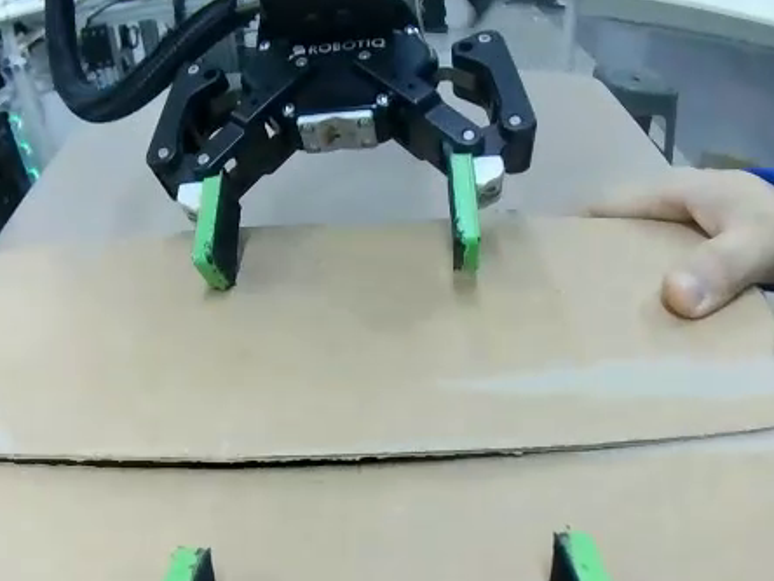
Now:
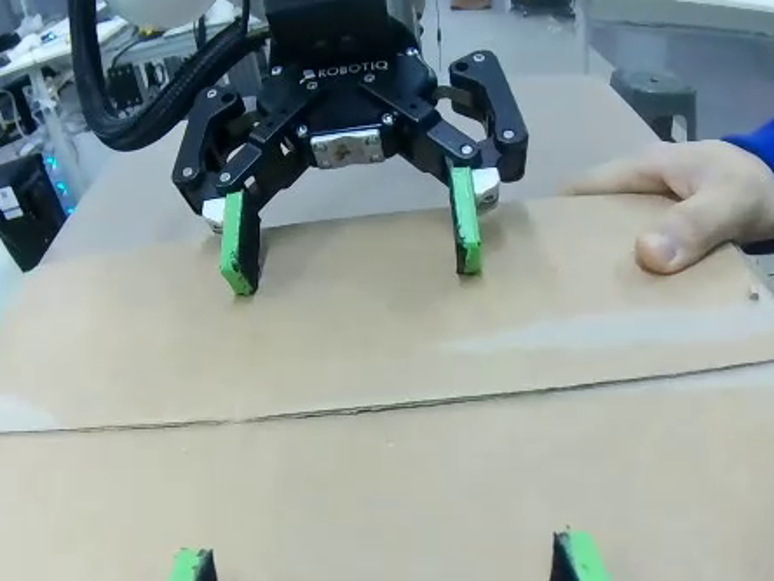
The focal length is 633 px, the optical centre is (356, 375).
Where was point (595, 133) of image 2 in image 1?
[591, 136]
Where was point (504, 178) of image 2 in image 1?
moved
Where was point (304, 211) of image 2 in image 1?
[285, 198]
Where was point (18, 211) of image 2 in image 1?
out of view
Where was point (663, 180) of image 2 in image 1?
[686, 209]
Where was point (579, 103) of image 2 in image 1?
[575, 103]
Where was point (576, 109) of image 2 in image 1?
[571, 108]
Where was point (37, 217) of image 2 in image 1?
out of view
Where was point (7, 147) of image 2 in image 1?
out of view
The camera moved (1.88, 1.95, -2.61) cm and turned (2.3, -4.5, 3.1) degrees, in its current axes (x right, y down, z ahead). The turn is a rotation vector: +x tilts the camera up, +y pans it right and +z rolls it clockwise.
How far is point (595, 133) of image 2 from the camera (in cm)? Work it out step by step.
Same point in image 1: (591, 136)
Lens distortion: too large to triangulate
Depth ≈ 55.1 cm
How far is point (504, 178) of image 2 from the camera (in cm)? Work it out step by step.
Same point in image 1: it moved, so can't triangulate
Depth ≈ 25.1 cm
